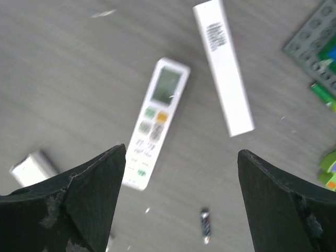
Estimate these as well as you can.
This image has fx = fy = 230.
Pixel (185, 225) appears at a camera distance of 29.4 centimetres.
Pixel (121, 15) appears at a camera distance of 25.5 centimetres.
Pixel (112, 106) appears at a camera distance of 27.4 centimetres.
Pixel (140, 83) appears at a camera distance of 26.6 centimetres.
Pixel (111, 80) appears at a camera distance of 26.9 centimetres.
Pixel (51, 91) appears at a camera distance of 27.8 centimetres.
